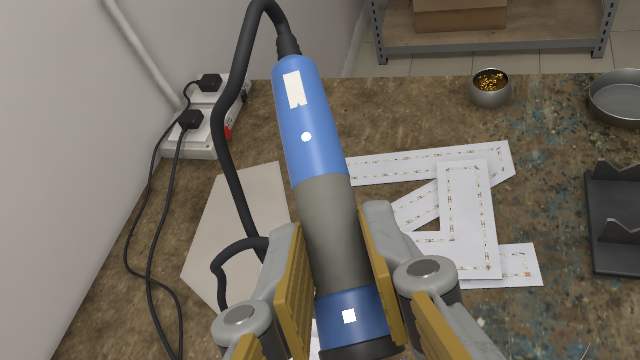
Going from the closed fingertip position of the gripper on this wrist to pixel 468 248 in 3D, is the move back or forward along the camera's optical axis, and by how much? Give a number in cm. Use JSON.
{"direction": "forward", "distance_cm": 46.7}

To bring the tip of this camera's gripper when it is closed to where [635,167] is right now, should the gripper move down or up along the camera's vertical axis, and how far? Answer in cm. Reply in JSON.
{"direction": "up", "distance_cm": 4.6}

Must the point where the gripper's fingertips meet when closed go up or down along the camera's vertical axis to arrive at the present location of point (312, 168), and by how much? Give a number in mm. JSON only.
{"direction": "up", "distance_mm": 34}

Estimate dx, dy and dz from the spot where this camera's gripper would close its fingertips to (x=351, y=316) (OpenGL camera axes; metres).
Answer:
(0.004, -0.017, 0.011)

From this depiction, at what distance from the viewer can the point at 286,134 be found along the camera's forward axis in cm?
18.8

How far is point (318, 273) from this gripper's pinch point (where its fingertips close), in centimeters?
0.9

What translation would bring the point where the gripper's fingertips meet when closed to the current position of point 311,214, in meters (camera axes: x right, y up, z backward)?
(-0.010, 0.016, -0.005)

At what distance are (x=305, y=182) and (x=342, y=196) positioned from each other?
15mm

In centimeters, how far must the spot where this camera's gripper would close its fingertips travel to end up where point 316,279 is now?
1.1

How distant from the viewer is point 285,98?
19.1cm

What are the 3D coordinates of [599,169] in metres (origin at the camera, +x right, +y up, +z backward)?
(0.381, 0.014, -0.629)

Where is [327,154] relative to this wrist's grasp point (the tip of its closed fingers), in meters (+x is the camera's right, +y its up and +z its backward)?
(-0.003, 0.039, -0.011)

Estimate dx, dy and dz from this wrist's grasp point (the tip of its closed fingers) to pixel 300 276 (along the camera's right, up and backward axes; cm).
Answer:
(-1.3, -0.3, 1.3)

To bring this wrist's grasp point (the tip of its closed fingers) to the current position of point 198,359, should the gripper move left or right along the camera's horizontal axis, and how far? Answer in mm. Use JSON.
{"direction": "left", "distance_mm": 175}

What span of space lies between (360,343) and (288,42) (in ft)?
0.42

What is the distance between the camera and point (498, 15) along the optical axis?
187.3cm

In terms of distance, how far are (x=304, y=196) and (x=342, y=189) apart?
15mm

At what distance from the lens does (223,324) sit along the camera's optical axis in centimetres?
12.4

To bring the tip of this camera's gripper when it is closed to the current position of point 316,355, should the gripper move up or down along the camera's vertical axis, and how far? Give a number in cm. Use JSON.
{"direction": "down", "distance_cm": 19.6}

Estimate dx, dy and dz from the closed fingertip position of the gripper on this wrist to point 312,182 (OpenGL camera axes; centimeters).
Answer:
(-0.9, 2.8, -0.8)
